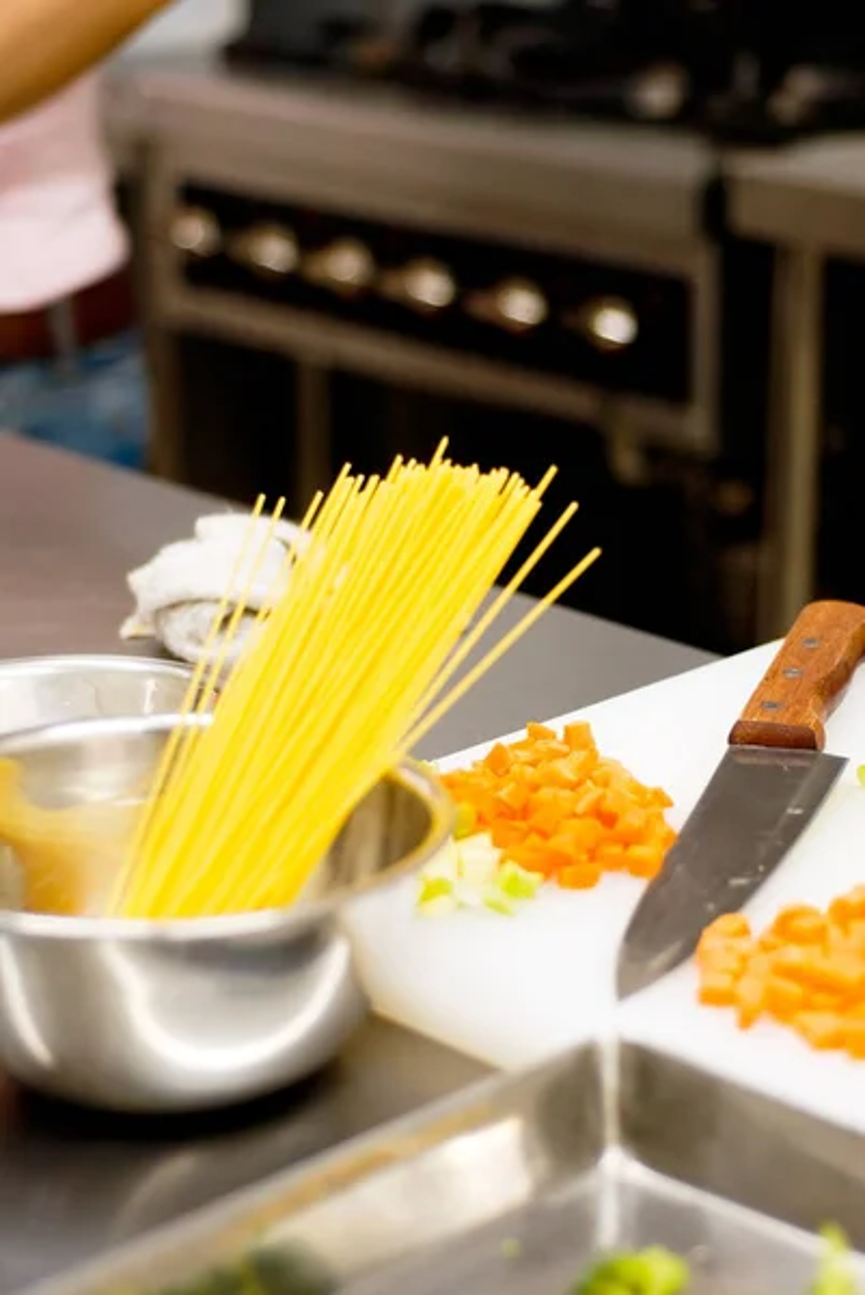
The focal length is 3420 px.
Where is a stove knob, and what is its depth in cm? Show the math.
Location: (510, 305)
Opposite edges: (467, 303), (548, 309)
Apparent span = sqrt((548 - 467)**2 + (309 - 303)**2) = 81 px
Real span ~ 7.6 cm
Distance = focal length * real span / apparent span = 3420 * 7.6 / 81 = 320.9 cm
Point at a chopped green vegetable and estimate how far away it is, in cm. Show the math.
Location: (475, 879)
Opposite edges: (419, 879), (542, 879)
Apparent span = 542 - 419 = 123 px
Real span ~ 5.5 cm
Distance = focal length * real span / apparent span = 3420 * 5.5 / 123 = 152.9 cm
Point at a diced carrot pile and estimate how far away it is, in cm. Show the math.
Location: (564, 808)
Opposite edges: (449, 773), (669, 844)
Apparent span = sqrt((669 - 449)**2 + (844 - 773)**2) = 231 px
Real span ~ 10.5 cm
Distance = focal length * real span / apparent span = 3420 * 10.5 / 231 = 155.5 cm
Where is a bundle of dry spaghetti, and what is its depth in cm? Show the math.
Location: (333, 683)
Opposite edges: (152, 916), (497, 471)
Apparent span = sqrt((497 - 152)**2 + (916 - 471)**2) = 563 px
Real span ~ 22.9 cm
Distance = focal length * real span / apparent span = 3420 * 22.9 / 563 = 139.1 cm
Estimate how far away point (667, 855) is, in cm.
154.5
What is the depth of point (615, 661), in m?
1.85
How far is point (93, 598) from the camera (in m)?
1.93
